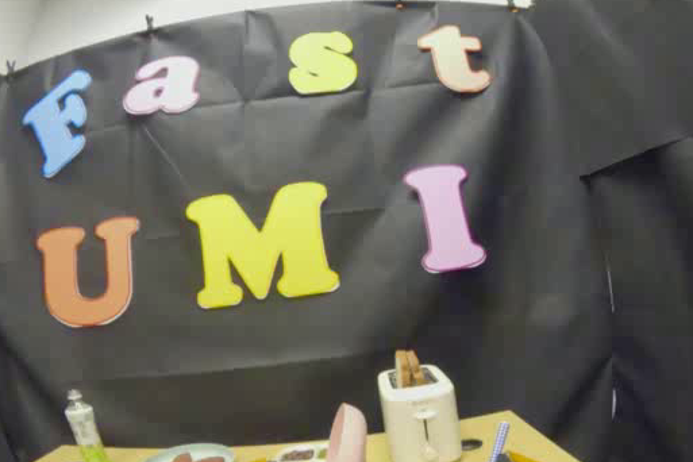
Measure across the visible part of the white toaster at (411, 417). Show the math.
True size ≈ 12.2 cm
Edges: (384, 422), (455, 411)
Size in the image = √((455 - 384)² + (422 - 411)²) = 72 px
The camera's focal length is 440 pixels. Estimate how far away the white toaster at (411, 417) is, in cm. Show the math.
Depth = focal length × true size / size in the image = 440 × 12.2 / 72 = 74.6 cm
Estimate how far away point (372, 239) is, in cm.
107.7
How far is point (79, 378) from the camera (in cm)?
89.9
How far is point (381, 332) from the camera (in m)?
1.063
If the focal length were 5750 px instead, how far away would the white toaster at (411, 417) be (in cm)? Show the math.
Depth = focal length × true size / size in the image = 5750 × 12.2 / 72 = 974.3 cm
